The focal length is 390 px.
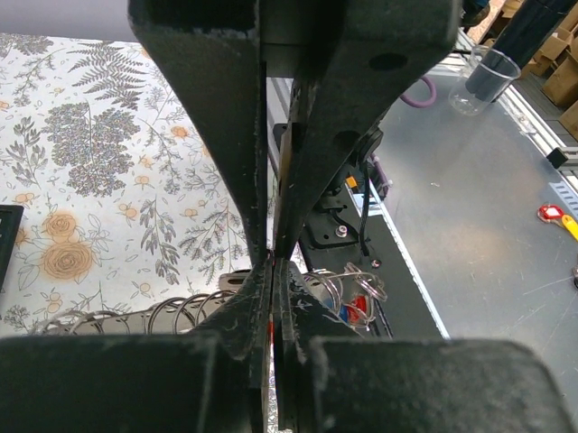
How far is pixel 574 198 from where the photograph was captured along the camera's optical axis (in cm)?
63.7

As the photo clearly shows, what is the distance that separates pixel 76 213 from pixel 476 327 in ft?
1.469

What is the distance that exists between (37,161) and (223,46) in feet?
1.441

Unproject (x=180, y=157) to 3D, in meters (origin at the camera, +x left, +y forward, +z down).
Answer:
(0.133, 0.473, -0.072)

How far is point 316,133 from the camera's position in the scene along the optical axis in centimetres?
9.7

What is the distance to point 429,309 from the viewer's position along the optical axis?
1.416 ft

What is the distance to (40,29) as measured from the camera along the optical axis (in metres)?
0.549

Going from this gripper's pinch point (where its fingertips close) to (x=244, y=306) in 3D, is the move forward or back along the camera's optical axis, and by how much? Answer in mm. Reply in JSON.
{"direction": "back", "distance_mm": 54}

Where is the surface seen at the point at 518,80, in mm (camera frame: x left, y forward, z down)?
(-1674, 2837, -990)

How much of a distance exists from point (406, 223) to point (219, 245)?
245 mm

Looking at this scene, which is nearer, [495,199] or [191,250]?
[191,250]

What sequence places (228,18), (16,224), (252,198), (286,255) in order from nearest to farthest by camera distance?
(228,18) → (252,198) → (286,255) → (16,224)

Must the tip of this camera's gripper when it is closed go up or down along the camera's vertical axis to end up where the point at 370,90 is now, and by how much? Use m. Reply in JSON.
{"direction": "up", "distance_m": 0.046}

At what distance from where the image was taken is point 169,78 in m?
0.076

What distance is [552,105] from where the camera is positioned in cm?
272.5

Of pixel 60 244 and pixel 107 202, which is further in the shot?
pixel 107 202

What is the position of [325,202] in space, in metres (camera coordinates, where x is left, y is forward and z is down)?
(-0.044, 0.473, -0.017)

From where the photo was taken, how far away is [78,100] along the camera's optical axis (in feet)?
1.589

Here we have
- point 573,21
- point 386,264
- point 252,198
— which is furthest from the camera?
point 573,21

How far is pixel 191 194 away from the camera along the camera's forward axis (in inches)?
17.47

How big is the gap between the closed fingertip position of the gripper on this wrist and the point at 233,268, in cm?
26.1

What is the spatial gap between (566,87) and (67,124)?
322.6 cm

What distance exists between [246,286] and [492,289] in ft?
1.487

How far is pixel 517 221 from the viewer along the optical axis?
56.4 cm

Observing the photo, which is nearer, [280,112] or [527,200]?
[280,112]

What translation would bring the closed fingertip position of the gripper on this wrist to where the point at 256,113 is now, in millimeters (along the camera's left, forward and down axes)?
(3, -61, -44)

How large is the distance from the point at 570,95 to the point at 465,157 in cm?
278.6
